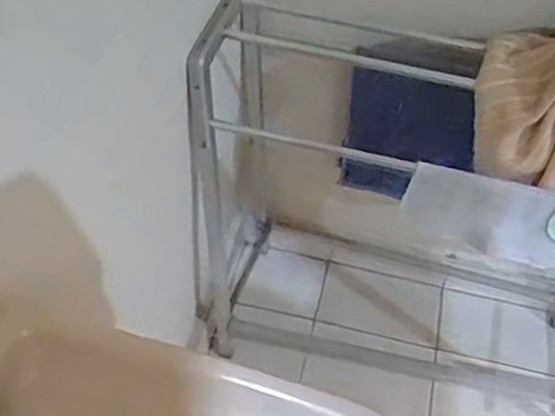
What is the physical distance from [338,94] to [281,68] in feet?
0.44

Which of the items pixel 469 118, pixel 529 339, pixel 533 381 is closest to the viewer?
pixel 469 118

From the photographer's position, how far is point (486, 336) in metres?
1.76

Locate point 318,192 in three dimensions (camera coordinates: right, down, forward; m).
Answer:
(0.100, -0.038, 1.659)

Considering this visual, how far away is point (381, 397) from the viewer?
1609mm

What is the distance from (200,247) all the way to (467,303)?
2.496ft

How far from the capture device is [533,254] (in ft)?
3.88

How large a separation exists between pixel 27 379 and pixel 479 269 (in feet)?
4.41

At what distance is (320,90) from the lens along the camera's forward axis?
4.754ft

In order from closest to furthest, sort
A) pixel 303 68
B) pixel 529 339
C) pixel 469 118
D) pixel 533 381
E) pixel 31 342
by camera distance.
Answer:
1. pixel 31 342
2. pixel 469 118
3. pixel 303 68
4. pixel 533 381
5. pixel 529 339

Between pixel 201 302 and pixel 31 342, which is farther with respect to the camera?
pixel 201 302

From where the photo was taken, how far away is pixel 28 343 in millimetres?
562

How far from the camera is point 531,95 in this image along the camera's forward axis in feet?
3.29

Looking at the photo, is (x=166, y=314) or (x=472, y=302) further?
(x=472, y=302)

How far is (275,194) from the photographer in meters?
1.68

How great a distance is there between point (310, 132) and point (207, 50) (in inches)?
22.08

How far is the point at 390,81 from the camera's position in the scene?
1106 mm

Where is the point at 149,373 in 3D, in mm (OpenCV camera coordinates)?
(-107, 139, 575)

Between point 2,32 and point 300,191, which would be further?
point 300,191

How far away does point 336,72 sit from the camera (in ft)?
4.53

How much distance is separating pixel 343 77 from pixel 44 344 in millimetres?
967

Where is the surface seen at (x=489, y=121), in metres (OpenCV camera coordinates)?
(0.338, -0.137, 1.066)

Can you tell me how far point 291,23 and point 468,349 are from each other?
1.01 metres
